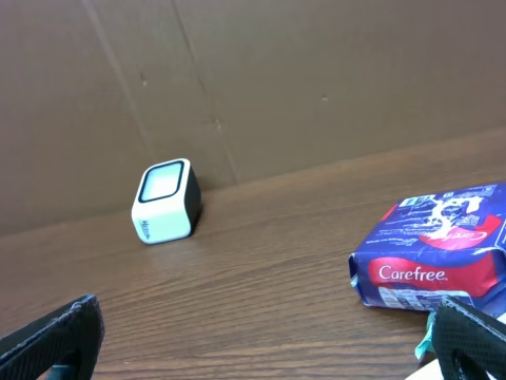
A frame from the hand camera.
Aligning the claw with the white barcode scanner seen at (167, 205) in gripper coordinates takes 0.152 m left and 0.167 m down.
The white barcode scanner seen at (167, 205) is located 0.449 m from the end effector's fingertips.
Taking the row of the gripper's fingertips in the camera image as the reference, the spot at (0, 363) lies below it.
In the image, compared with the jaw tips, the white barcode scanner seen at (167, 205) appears higher.
